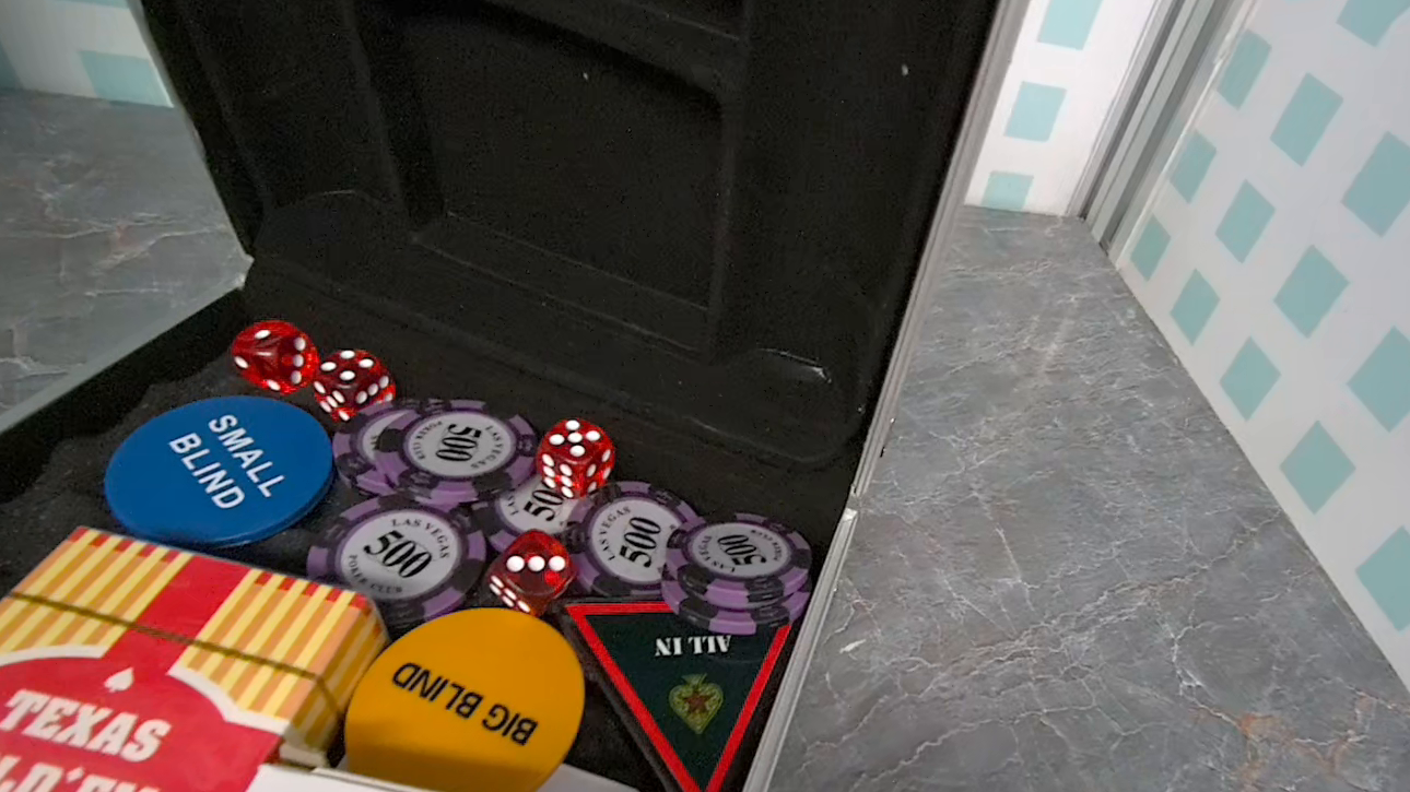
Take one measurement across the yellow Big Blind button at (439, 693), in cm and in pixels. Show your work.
Real size ≈ 4.8 cm
Edge pixels: (364, 678), (578, 721)
Apparent size = √((578 - 364)² + (721 - 678)²) = 218 px
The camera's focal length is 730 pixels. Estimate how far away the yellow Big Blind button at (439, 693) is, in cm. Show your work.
Distance from the camera = focal length · real size / apparent size = 730 · 4.8 / 218 = 16.1 cm
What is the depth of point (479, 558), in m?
0.19
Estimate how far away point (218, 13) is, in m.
0.18
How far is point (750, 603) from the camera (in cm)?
18.6
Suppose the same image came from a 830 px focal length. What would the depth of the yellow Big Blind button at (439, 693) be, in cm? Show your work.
Distance from the camera = focal length · real size / apparent size = 830 · 4.8 / 218 = 18.3 cm
